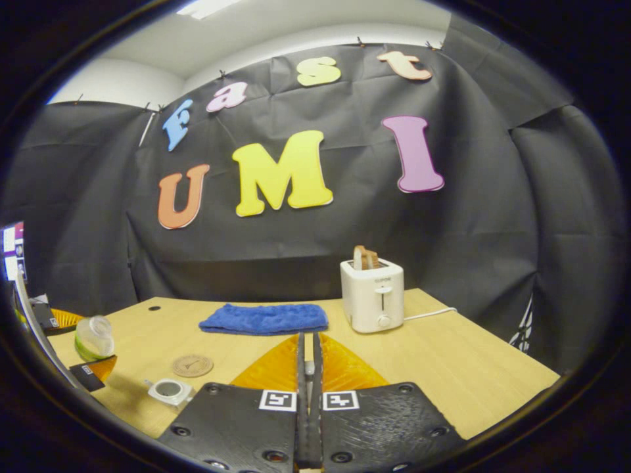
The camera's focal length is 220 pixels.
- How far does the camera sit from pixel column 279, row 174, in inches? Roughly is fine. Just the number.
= 28
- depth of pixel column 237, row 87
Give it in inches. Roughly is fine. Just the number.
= 32
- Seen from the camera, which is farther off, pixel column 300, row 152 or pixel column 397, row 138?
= pixel column 300, row 152
